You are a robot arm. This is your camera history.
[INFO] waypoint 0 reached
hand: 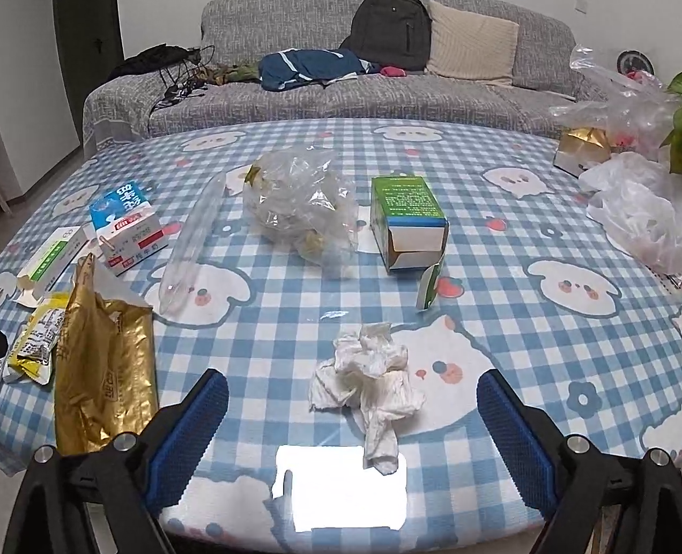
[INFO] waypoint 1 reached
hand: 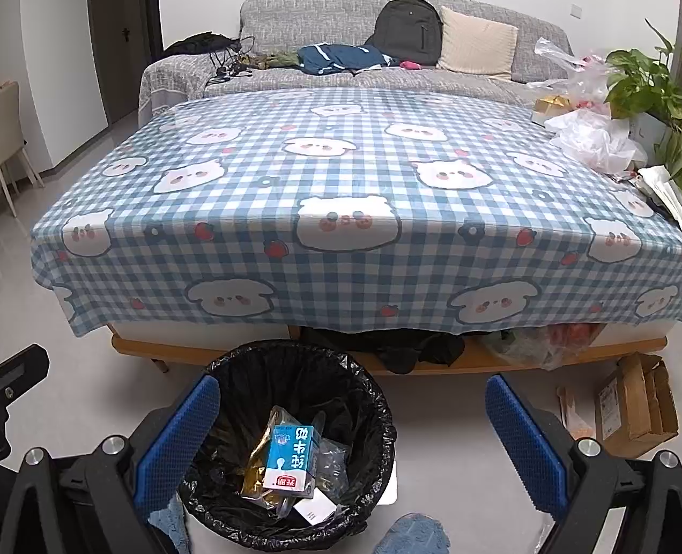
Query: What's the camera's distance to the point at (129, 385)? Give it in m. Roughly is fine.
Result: about 0.66 m
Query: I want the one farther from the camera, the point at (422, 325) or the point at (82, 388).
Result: the point at (82, 388)
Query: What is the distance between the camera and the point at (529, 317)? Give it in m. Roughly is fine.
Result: about 0.41 m
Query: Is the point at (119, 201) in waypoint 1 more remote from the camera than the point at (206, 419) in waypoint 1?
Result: yes
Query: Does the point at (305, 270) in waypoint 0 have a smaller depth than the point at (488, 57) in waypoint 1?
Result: yes
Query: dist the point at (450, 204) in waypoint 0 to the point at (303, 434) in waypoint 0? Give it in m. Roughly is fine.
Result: about 0.28 m
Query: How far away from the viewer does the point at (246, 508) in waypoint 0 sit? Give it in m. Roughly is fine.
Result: about 0.14 m
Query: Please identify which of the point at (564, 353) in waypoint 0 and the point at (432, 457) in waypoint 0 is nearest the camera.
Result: the point at (432, 457) in waypoint 0
